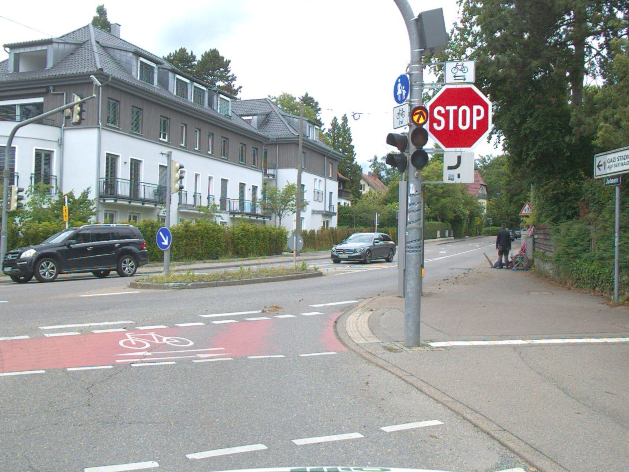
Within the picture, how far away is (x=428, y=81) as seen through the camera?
8908mm

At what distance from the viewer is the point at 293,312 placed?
12511mm

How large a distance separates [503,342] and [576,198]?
11001 millimetres

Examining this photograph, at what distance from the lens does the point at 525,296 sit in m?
14.9

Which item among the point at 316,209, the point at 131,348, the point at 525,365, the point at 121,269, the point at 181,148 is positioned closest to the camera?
the point at 525,365

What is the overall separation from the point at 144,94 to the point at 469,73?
32.5 metres

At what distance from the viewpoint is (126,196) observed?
3715 centimetres

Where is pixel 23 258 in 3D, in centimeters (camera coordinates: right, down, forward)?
(-969, 72, 2104)

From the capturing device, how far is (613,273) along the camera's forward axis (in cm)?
1495

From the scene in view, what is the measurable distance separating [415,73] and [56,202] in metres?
31.0

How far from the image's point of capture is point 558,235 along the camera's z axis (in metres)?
18.1

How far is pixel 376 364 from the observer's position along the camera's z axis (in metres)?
7.72

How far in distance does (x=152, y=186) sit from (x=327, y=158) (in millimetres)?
29821

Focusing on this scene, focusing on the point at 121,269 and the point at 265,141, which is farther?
the point at 265,141

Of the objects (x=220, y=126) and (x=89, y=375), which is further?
(x=220, y=126)

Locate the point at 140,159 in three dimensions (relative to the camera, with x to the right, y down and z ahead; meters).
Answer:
(-10.56, -4.42, 38.45)

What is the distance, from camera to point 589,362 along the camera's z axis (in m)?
7.81

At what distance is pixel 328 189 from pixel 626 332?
5764cm

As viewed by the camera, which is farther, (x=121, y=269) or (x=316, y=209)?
(x=316, y=209)

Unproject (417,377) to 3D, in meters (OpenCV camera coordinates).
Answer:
(1.12, 1.47, 6.94)

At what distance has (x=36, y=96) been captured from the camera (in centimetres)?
3684

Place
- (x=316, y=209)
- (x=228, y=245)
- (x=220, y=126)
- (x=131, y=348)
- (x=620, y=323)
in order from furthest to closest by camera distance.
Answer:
(x=316, y=209) → (x=220, y=126) → (x=228, y=245) → (x=620, y=323) → (x=131, y=348)

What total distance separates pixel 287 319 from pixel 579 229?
941cm
